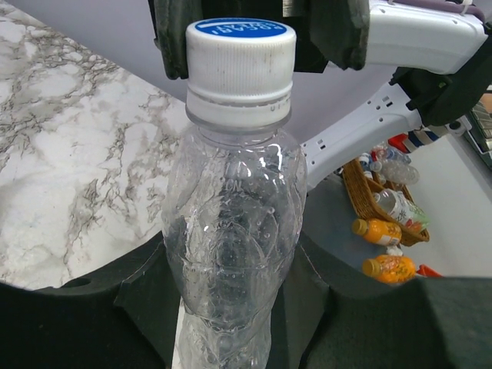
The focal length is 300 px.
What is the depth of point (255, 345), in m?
0.124
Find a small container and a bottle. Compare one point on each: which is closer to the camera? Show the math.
Small container: at (387, 268), depth: about 69.7 cm
Bottle: at (385, 234), depth: about 76.9 cm
Compare the depths: 69.7 < 76.9
Closer: small container
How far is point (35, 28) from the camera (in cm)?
54.9
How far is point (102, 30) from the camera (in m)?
0.606
